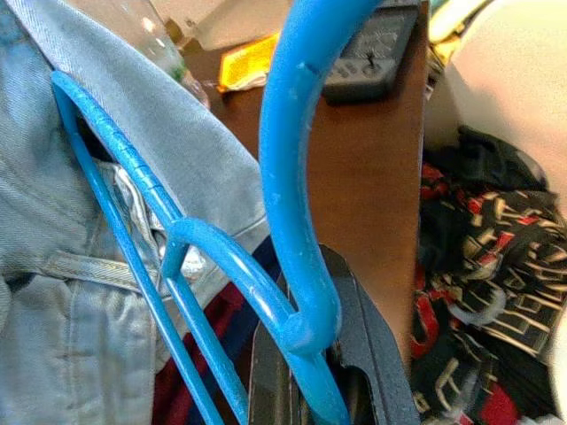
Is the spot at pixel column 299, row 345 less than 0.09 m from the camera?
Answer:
Yep.
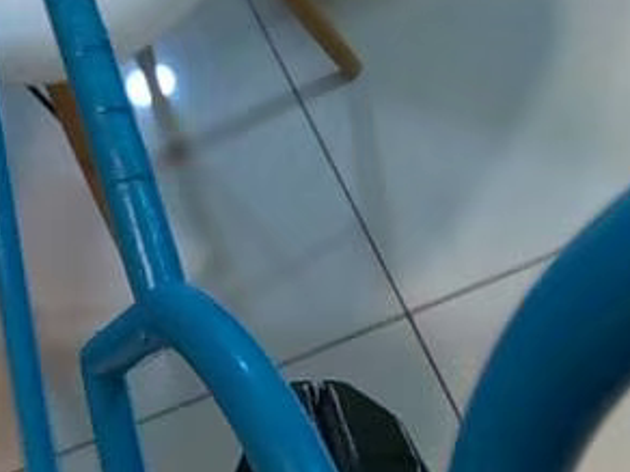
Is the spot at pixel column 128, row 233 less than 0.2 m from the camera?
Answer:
Yep.
